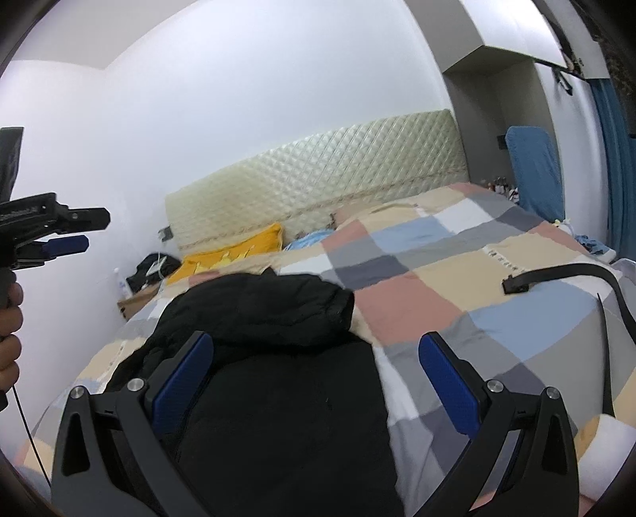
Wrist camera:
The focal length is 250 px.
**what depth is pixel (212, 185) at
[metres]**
about 1.24m

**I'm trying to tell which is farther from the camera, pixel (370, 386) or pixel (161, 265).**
pixel (161, 265)

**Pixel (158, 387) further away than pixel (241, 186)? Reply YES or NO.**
NO

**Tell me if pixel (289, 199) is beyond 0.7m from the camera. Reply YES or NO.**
YES

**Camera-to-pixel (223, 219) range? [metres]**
about 1.29m

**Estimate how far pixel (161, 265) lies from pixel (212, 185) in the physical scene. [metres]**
about 0.64m

